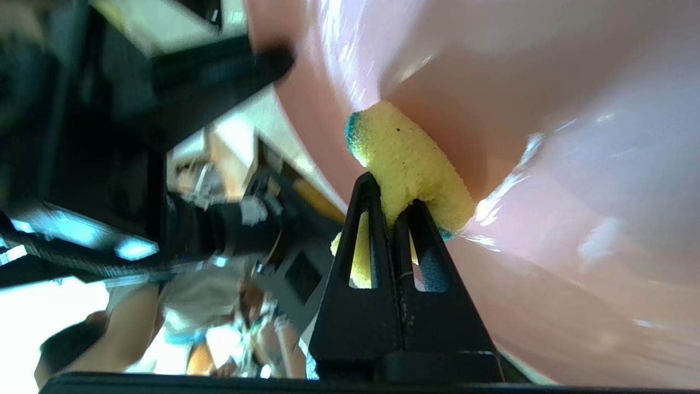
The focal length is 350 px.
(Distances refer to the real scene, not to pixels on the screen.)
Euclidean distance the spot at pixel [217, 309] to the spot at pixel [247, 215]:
0.864 m
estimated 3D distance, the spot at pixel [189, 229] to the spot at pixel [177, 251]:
0.029 m
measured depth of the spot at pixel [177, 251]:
0.371 m
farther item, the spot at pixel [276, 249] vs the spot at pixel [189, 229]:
the spot at pixel [276, 249]
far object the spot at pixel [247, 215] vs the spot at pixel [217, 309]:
the spot at pixel [217, 309]
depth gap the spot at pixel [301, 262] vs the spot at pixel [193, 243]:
0.097 m
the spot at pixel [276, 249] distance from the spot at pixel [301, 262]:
0.039 m
